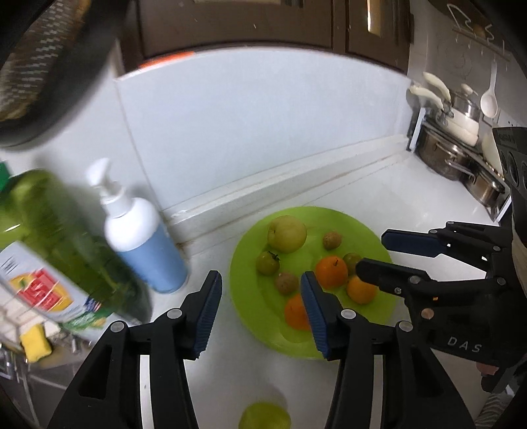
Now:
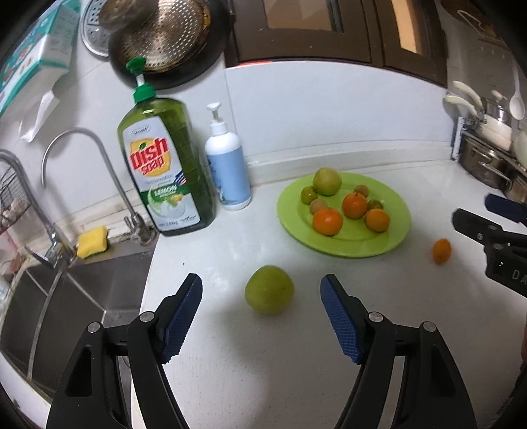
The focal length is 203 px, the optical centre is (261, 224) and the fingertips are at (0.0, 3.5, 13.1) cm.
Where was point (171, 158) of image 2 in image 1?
[66, 290]
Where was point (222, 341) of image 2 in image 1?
out of view
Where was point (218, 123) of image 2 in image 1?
[114, 198]
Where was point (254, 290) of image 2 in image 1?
out of view
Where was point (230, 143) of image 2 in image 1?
[143, 227]
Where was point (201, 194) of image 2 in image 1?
[126, 301]
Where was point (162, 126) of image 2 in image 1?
[29, 254]
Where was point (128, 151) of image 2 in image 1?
[13, 288]
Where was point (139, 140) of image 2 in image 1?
[15, 277]
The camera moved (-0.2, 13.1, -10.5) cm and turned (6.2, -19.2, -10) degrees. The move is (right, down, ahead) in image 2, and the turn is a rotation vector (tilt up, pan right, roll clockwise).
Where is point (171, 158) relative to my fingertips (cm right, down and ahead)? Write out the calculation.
In image 1: (66, 290)
Lens distortion: too large to triangulate
Estimated depth ≈ 24.8 cm
Right of the camera ≈ -12.3 cm
Down from the camera ≈ -8.9 cm
Offset = (right, down, depth) − fingertips = (-12.3, -8.9, 24.8) − (0.0, 3.5, 13.1) = (-12.3, -12.4, 11.7) cm
Between the fingers? no
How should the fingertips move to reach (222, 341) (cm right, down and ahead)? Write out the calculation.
In image 1: out of view, so can't triangulate
Estimated depth ≈ 18.3 cm
Right of the camera ≈ -4.0 cm
Down from the camera ≈ 12.1 cm
Offset = (right, down, depth) − fingertips = (-4.0, 12.1, 18.3) − (0.0, 3.5, 13.1) = (-4.0, 8.6, 5.2) cm
Between the fingers? no
